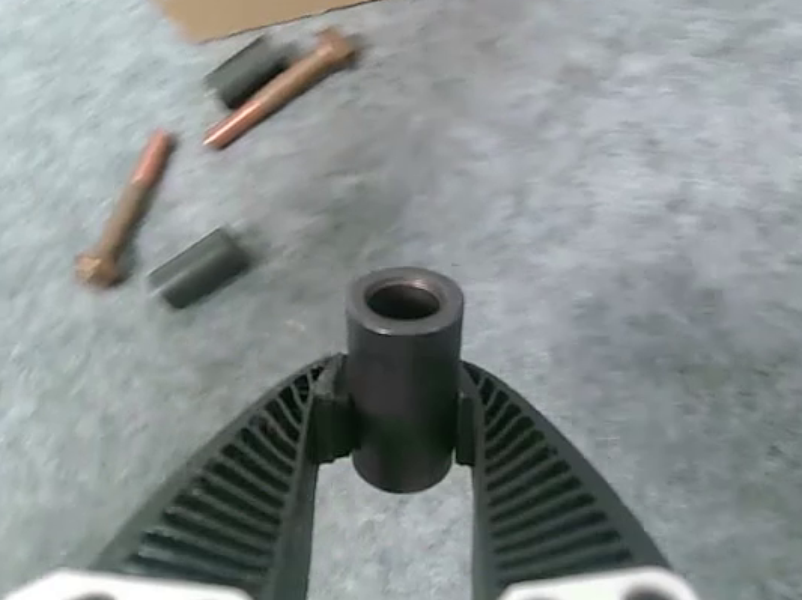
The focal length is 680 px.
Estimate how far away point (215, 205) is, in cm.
28.2
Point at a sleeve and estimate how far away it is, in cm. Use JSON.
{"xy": [405, 358], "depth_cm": 10.8}
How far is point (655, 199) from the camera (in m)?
0.235
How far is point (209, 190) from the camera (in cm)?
28.6
